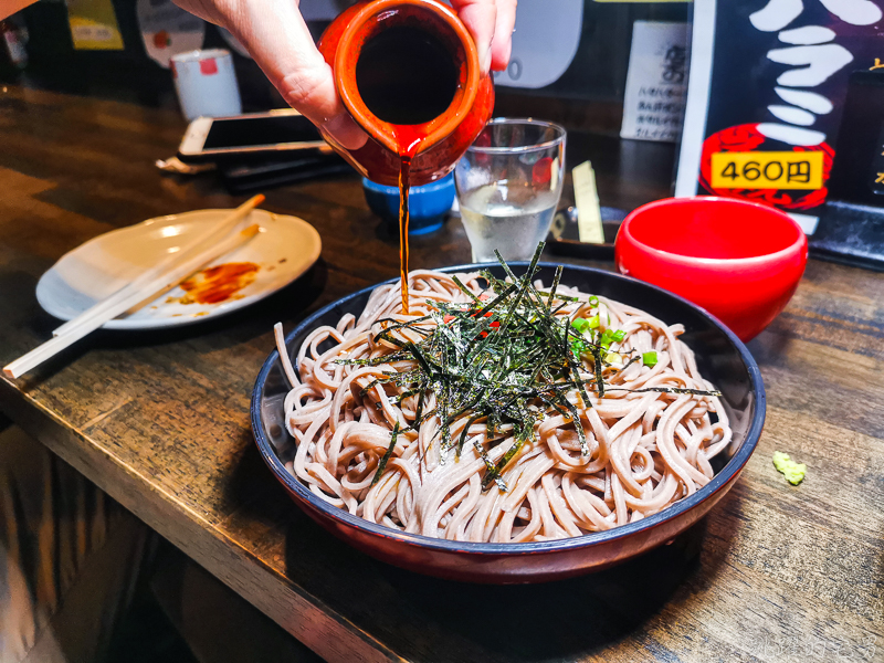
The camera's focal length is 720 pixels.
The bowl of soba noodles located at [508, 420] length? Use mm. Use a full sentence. At full length, the bowl of soba noodles located at [508, 420] measures close to 213 mm.
